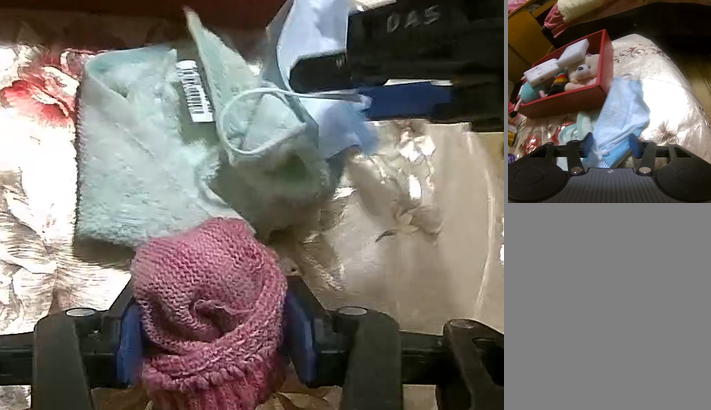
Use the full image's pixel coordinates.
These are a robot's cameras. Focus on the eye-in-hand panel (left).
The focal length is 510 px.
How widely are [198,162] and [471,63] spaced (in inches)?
4.96

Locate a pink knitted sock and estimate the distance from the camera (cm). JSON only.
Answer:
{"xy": [208, 293], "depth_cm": 12.5}

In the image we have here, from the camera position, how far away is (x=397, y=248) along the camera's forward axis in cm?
28.2

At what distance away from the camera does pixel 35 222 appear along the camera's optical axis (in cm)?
20.5

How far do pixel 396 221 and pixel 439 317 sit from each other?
6.2 centimetres

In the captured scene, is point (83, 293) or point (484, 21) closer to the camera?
point (484, 21)

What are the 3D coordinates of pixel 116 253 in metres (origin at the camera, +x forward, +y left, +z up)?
(0.216, 0.058, -0.021)

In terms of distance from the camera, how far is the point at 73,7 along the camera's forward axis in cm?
25.3

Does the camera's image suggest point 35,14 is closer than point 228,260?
No

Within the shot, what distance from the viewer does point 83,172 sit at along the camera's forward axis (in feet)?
0.71

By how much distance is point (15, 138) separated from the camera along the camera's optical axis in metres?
0.21

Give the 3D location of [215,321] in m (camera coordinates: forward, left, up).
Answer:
(0.126, 0.009, -0.029)

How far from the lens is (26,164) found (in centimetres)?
21.3

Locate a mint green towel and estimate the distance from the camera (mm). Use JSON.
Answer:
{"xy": [146, 148], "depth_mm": 224}

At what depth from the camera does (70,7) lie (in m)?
0.25

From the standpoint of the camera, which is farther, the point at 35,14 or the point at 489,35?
the point at 35,14

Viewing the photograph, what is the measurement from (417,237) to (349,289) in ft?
0.21

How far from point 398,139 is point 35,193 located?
0.22 m

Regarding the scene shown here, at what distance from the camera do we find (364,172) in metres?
0.29
